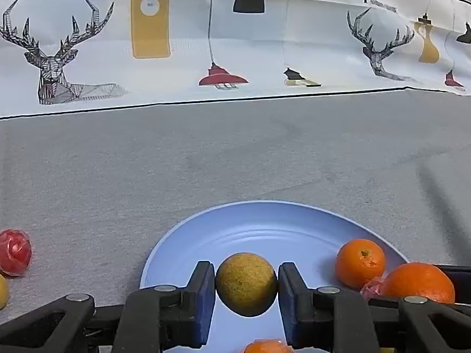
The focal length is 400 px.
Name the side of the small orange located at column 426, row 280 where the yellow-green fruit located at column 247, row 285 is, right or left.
left
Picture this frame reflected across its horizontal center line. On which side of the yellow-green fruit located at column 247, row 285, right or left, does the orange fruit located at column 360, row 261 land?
right
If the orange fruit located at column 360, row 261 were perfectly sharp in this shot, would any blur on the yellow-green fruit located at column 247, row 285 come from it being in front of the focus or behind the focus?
in front of the focus
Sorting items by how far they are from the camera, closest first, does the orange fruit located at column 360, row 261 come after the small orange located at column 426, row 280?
yes
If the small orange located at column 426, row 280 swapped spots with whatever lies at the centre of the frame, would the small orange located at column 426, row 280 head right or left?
left
